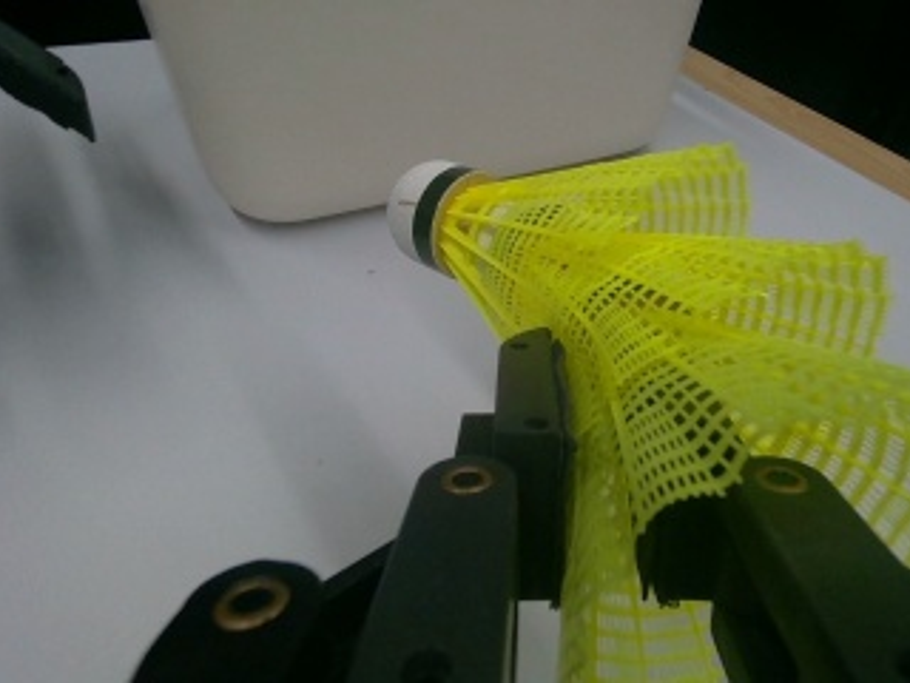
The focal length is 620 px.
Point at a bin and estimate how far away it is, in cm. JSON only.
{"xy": [427, 86], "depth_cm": 25.6}
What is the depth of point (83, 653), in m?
0.15
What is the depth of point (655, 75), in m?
0.31
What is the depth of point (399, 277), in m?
0.26
